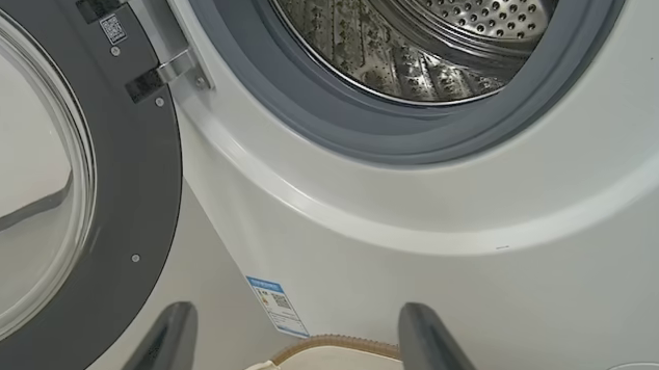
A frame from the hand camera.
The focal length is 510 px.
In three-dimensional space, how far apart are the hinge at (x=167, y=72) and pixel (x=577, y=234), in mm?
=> 340 mm.
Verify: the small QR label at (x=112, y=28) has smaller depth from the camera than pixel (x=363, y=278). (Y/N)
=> Y.
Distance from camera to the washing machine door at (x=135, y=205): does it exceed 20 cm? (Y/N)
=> Y.
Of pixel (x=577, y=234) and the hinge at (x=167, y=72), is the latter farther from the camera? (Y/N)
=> Y.
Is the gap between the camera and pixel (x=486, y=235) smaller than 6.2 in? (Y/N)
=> N.
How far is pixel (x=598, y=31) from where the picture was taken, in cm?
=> 27.5 cm.
